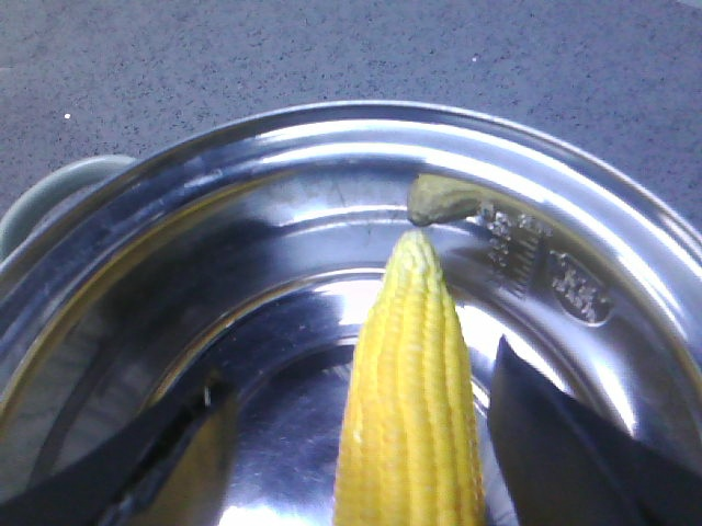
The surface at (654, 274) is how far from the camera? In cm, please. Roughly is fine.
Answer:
The surface at (654, 274) sits about 16 centimetres away.
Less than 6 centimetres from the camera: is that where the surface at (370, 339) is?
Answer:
No.
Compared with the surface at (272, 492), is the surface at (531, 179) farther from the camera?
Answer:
No.
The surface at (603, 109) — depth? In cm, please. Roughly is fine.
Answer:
Maybe 37 centimetres.
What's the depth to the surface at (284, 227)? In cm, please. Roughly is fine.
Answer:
Approximately 22 centimetres.
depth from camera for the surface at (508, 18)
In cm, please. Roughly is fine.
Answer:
43 centimetres, roughly.
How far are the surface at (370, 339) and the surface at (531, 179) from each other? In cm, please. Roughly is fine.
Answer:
About 8 centimetres.
